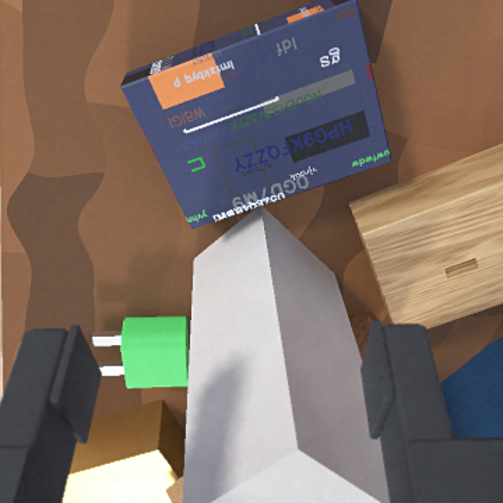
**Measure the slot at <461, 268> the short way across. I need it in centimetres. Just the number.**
0.6

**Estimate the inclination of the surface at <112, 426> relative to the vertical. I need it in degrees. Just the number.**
0

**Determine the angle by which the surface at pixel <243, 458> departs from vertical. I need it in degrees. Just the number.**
0

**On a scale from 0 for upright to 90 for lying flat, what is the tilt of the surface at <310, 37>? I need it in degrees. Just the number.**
90

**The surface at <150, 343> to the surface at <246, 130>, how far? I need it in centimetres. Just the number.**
12.1

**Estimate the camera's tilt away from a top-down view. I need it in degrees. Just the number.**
35

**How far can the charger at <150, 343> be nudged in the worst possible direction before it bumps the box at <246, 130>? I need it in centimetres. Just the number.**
6.3

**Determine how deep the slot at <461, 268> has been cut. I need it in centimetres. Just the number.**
0.3

